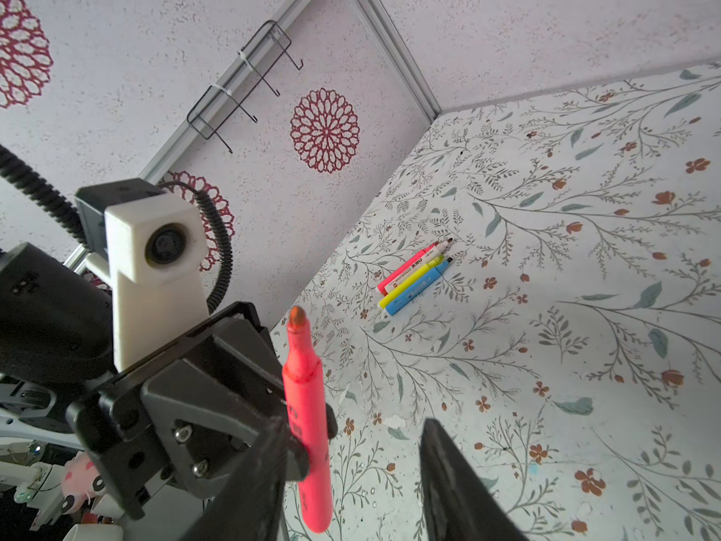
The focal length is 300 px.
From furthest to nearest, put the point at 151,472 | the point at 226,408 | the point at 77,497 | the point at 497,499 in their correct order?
the point at 77,497
the point at 497,499
the point at 151,472
the point at 226,408

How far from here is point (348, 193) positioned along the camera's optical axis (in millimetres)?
766

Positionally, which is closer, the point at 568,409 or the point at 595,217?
the point at 568,409

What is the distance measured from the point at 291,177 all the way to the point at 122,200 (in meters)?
0.59

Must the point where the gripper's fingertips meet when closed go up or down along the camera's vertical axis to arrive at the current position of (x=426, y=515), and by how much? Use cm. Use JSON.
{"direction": "down", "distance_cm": 1.7}

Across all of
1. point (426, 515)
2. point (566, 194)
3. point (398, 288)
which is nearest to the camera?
point (426, 515)

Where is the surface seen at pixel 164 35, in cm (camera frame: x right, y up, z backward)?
(-35.3, 39.4, -52.2)

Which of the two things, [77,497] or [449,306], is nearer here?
[449,306]

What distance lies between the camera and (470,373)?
0.33 m

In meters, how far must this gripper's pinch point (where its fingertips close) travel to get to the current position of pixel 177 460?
0.10

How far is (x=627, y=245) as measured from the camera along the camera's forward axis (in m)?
0.30

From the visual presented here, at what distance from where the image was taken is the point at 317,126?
684 mm

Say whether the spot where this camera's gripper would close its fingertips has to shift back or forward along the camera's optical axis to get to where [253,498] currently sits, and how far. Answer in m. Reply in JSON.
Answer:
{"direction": "back", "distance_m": 0.030}

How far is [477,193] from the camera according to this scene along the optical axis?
1.586 ft

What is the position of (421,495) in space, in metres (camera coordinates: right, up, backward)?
(0.059, -0.208, -0.305)

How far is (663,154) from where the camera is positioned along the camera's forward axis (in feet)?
1.06

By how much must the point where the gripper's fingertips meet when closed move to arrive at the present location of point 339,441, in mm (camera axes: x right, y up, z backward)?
(-25, -160, -303)

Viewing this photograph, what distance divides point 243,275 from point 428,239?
17.52 inches

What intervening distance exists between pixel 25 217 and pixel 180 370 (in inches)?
25.08

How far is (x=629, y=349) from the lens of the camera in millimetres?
255

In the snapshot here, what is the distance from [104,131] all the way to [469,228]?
0.65 metres

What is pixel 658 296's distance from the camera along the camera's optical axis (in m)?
0.26

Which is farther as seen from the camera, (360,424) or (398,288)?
(398,288)

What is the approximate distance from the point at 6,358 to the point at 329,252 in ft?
2.12

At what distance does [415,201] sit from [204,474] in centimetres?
52.8

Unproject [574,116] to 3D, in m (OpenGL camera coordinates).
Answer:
(0.306, 0.208, -0.436)

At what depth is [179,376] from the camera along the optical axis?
0.14 meters
